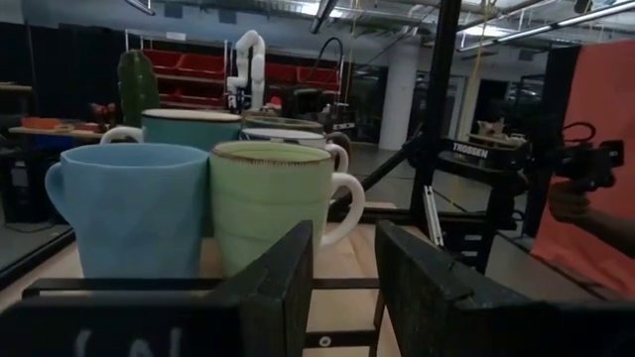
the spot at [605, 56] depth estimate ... 230.7 centimeters
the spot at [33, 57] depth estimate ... 398.1 centimeters
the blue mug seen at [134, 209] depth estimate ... 18.8 centimeters
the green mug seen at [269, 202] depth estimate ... 20.1 centimeters
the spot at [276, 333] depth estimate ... 5.5 centimeters
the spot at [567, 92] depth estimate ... 267.2 centimeters
